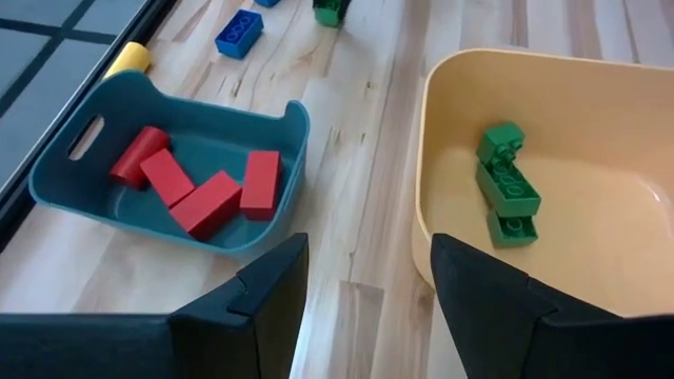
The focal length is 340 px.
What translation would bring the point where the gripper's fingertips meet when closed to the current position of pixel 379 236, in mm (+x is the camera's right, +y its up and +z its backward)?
(27, -22, -213)

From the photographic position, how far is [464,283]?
0.08m

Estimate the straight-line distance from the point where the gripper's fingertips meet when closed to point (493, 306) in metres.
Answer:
0.04

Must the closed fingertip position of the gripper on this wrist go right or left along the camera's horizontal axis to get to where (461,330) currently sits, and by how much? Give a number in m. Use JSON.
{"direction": "right", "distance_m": 0.021}

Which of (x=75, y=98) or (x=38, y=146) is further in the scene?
(x=75, y=98)

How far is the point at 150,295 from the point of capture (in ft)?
0.98

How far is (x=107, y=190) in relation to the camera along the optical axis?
12.98 inches

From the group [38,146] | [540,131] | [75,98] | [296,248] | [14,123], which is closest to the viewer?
[296,248]

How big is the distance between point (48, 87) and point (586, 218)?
6.616ft

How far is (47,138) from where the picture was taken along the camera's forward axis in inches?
13.79

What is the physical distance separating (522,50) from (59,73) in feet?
6.35

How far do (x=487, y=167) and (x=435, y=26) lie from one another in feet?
0.79

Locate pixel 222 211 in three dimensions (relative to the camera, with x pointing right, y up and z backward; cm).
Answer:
(-10.6, -1.7, -30.9)

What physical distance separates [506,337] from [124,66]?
18.34 inches

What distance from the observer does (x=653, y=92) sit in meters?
0.27

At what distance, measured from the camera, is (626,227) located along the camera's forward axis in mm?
318

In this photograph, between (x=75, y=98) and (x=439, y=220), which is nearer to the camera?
(x=439, y=220)

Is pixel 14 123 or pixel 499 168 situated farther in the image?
pixel 14 123

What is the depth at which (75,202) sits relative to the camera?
0.29 meters

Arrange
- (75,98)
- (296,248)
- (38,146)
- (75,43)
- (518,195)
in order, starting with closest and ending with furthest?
1. (296,248)
2. (518,195)
3. (38,146)
4. (75,98)
5. (75,43)

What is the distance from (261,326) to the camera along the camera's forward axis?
0.06m

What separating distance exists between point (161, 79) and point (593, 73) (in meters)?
0.45

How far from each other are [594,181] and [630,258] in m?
0.08

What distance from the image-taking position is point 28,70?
61.93 inches

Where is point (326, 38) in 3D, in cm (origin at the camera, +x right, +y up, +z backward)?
(-1.7, 20.3, -44.7)

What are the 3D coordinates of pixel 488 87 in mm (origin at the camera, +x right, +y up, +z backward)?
(127, 90, -291)

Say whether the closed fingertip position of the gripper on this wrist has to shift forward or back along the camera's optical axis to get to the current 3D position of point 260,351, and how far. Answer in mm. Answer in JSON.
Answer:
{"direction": "back", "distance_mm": 46}
